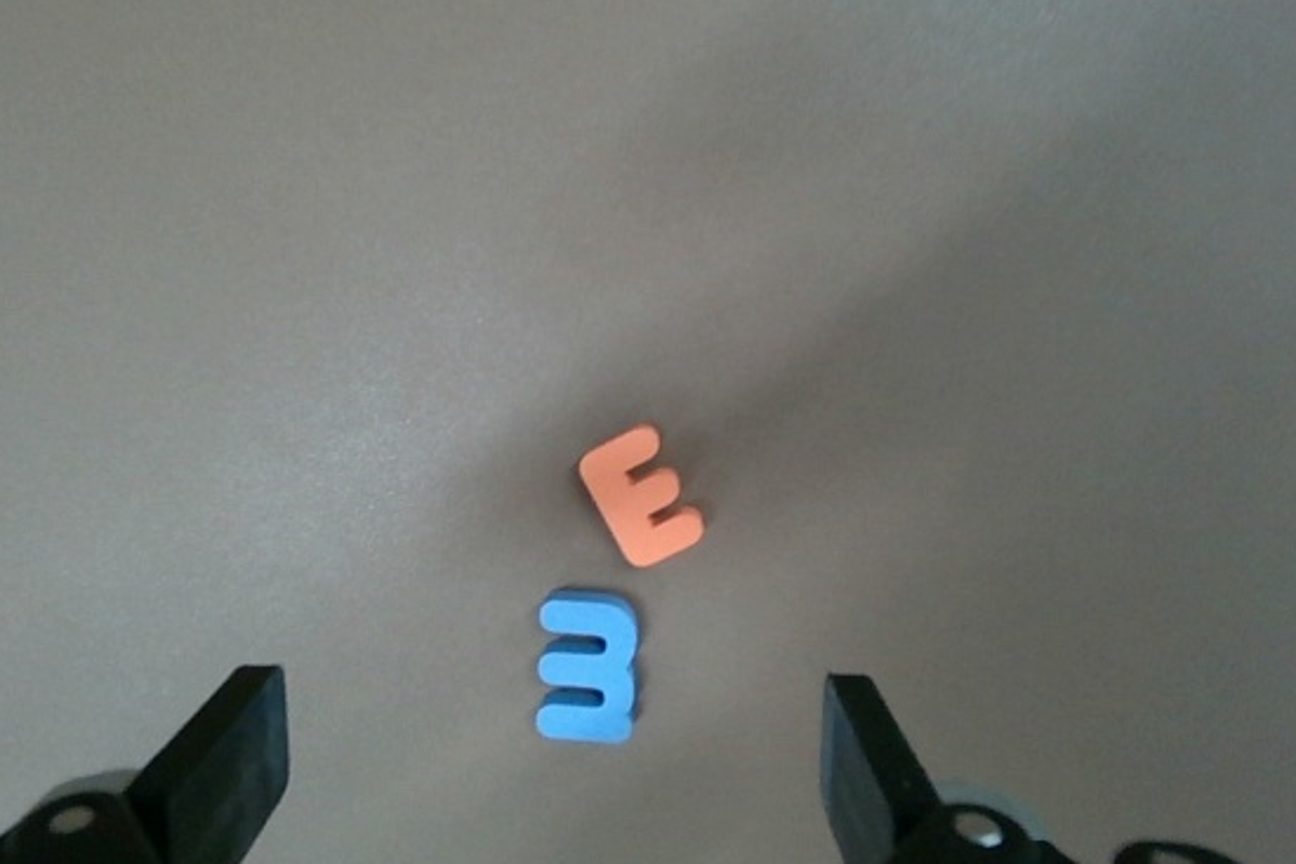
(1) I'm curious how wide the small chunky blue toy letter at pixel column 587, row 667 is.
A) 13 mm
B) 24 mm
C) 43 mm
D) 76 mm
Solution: B
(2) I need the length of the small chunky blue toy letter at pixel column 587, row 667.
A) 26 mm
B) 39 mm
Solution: B
